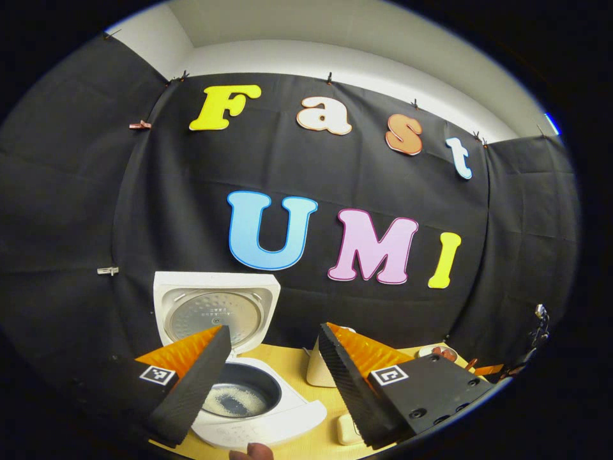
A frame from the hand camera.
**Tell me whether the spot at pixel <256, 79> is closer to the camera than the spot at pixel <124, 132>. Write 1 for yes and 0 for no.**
0

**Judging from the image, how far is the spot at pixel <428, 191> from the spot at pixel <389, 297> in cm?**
About 54.2 cm.

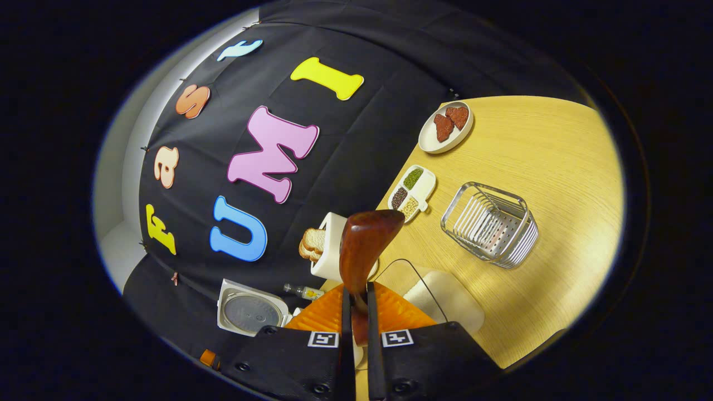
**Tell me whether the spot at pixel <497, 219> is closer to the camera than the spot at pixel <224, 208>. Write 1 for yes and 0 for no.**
1

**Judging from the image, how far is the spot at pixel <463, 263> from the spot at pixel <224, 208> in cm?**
About 86.8 cm.

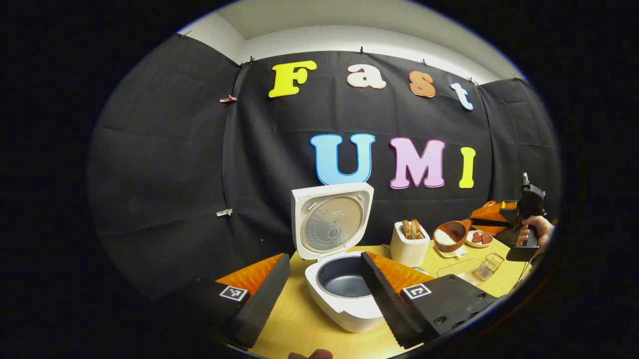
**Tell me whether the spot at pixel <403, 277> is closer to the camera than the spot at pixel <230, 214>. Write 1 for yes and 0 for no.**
1

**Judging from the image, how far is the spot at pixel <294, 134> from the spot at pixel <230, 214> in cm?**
About 62.6 cm.

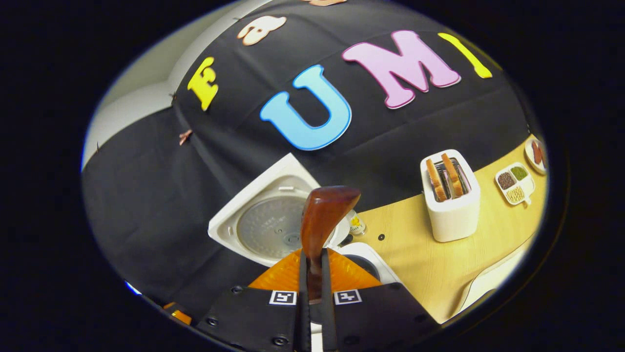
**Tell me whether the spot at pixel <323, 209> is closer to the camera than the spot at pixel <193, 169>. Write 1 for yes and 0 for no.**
1

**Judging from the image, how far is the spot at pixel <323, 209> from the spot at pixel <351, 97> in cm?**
About 49.0 cm.

